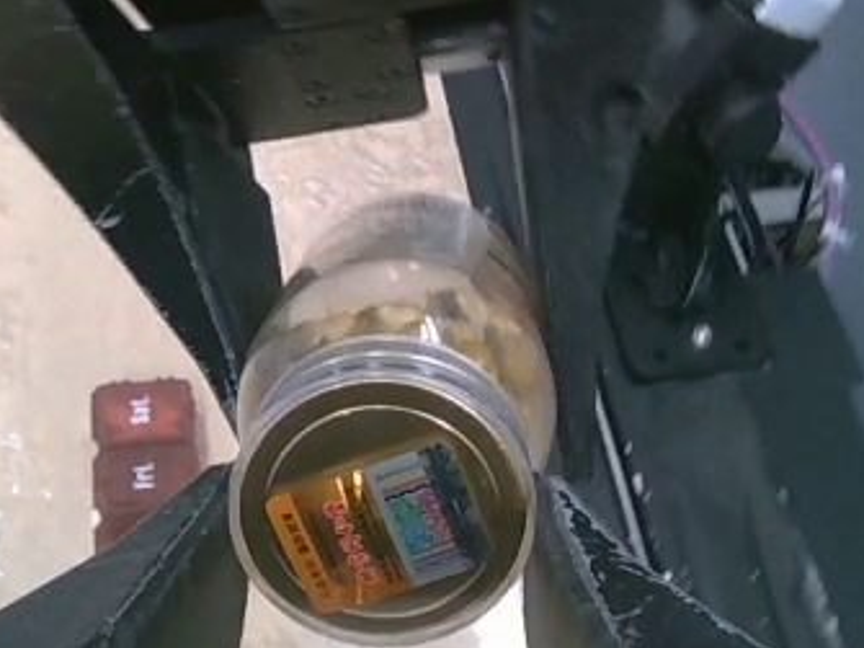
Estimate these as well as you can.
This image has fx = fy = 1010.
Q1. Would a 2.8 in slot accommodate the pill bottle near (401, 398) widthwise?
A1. Yes

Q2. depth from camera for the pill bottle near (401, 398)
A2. Close to 12.7 cm.

